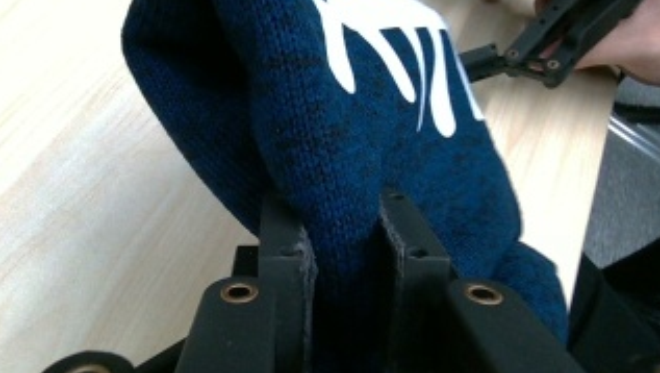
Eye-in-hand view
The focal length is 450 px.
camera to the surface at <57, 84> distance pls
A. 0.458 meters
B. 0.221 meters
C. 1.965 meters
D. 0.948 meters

B. 0.221 meters

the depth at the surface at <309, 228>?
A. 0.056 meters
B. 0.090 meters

B. 0.090 meters

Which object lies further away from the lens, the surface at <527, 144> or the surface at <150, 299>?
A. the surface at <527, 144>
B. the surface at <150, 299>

A. the surface at <527, 144>

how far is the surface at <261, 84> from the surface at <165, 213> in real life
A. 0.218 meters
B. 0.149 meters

B. 0.149 meters

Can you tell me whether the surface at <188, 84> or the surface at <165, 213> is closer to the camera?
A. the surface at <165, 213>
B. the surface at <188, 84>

B. the surface at <188, 84>

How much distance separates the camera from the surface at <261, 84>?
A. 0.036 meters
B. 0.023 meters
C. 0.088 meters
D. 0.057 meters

C. 0.088 meters

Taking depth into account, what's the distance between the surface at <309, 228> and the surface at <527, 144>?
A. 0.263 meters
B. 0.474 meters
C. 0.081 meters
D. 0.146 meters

A. 0.263 meters

